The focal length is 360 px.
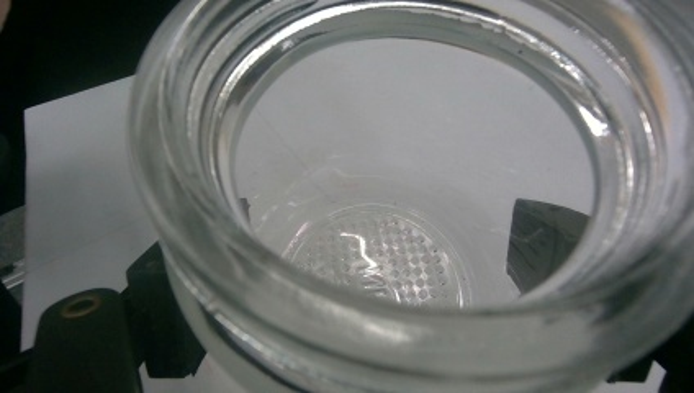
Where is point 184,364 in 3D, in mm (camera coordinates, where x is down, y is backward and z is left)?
(32, -67, 31)

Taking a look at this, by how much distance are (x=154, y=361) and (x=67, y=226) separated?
10.28 inches

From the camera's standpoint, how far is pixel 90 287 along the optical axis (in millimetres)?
223

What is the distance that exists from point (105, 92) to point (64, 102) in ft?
0.137

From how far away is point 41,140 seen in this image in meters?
0.342

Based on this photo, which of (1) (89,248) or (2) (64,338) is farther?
(1) (89,248)

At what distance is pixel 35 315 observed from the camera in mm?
212

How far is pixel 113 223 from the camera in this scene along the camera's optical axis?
0.258m

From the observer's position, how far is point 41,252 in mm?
246

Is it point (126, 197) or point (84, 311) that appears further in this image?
point (126, 197)

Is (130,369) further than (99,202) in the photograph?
No

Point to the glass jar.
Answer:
(385, 203)

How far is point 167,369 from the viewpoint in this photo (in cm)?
6.6

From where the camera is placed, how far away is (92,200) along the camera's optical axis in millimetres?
278

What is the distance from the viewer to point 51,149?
330 millimetres

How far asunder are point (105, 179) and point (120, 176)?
12 mm

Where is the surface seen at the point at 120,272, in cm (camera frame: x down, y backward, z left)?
(4.9, -22.8, 14.6)

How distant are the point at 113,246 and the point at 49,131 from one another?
0.198m
